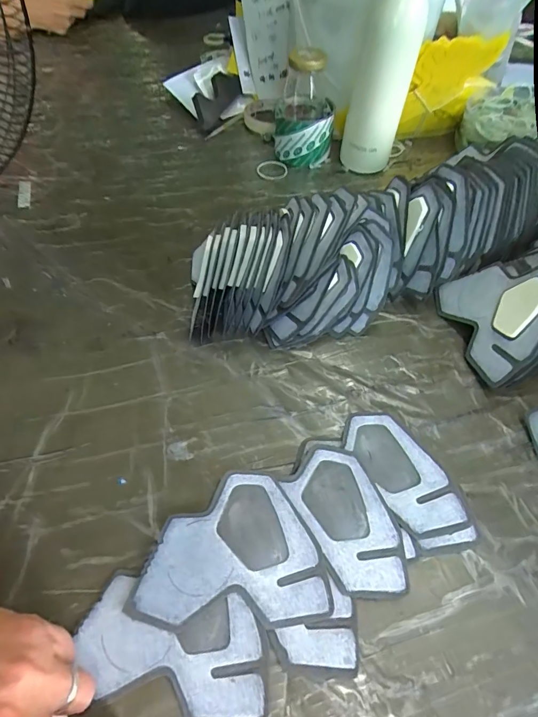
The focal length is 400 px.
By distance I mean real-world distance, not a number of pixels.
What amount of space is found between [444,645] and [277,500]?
13.7 cm

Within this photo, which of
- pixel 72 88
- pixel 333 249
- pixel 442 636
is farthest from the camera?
pixel 72 88

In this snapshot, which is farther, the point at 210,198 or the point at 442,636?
the point at 210,198

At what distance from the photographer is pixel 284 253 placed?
1.199ft

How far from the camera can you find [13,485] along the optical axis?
0.303 meters

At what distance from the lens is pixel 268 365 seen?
0.375 meters

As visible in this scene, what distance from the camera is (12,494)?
300 millimetres

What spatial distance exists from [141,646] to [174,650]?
0.070ft

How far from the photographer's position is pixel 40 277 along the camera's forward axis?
1.396 ft

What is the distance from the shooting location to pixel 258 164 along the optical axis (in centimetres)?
60.5

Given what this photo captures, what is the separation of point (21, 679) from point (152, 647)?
0.077m

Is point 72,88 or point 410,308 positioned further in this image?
point 72,88

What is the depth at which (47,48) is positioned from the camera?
687 mm

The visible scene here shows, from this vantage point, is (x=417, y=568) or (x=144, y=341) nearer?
(x=417, y=568)

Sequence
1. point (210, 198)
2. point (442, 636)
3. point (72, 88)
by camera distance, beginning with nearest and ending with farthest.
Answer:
point (442, 636)
point (210, 198)
point (72, 88)

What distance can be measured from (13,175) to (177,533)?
50.9 centimetres

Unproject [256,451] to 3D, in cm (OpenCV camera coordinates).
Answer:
(-1.0, 7.7, 32.9)

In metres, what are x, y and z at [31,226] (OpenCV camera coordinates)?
(-0.276, -0.153, 0.465)

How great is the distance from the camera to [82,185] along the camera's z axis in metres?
0.523

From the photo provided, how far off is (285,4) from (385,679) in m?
0.883

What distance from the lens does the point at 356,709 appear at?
23.6cm

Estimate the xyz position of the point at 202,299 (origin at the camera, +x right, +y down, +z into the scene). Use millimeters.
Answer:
(-63, -55, 374)

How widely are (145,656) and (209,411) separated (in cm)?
17.1
